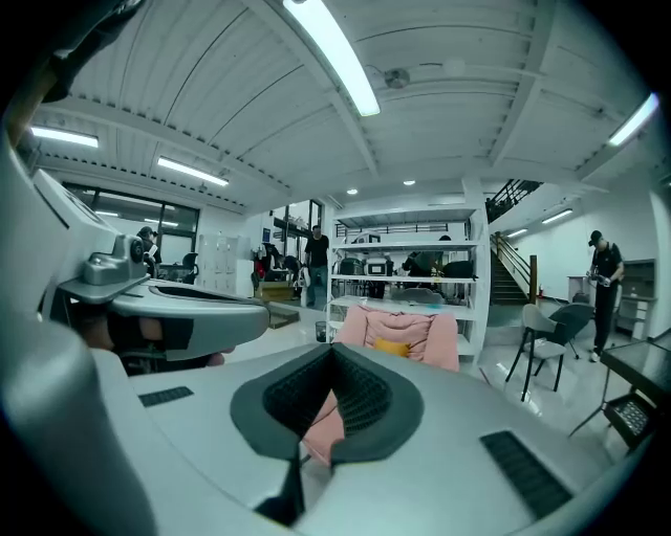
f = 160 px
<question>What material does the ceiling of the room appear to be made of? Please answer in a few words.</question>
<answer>Corrugated metal panels</answer>
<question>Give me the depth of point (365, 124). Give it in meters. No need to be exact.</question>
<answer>1.6 m</answer>
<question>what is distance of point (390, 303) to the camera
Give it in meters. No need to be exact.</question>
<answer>2.1 m</answer>
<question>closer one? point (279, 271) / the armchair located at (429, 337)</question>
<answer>the armchair located at (429, 337)</answer>
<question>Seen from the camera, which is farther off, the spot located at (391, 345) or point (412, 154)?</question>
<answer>point (412, 154)</answer>
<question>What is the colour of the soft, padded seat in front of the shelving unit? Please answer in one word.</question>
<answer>Pink</answer>
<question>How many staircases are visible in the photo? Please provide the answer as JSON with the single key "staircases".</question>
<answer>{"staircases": 1}</answer>
